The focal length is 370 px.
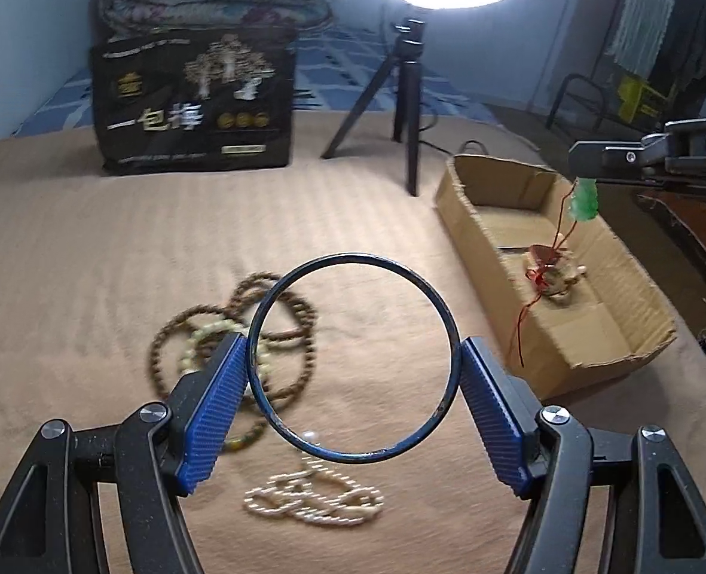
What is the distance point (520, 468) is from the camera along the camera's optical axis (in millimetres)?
67

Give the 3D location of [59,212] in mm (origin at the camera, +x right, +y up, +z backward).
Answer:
(-313, 69, -295)

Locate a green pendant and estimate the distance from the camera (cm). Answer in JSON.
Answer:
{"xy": [584, 203], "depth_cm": 15.2}

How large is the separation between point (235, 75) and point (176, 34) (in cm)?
8.3

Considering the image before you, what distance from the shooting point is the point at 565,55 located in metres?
1.638

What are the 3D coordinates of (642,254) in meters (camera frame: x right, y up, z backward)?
(1.082, 0.086, -1.064)

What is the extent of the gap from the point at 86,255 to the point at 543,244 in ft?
1.563

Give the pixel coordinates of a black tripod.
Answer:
(403, 107)

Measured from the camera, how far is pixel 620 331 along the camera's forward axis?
30.7cm

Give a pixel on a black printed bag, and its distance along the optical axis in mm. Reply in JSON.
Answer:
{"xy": [192, 107], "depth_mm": 343}

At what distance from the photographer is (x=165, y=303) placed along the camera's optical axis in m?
0.261

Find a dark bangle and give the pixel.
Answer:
[353,360]

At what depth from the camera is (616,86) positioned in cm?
155.4

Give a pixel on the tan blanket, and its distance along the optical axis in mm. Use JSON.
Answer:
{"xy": [51, 257], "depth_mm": 259}

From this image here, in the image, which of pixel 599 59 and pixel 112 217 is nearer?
pixel 112 217

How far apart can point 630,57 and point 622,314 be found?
1.983 metres

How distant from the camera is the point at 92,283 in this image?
0.255 metres

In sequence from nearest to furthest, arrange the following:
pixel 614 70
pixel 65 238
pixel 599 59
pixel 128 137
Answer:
pixel 65 238, pixel 128 137, pixel 599 59, pixel 614 70

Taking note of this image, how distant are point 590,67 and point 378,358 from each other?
255.2 centimetres

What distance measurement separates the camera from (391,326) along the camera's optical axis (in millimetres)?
285

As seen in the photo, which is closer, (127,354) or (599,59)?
(127,354)

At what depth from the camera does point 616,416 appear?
25.0cm
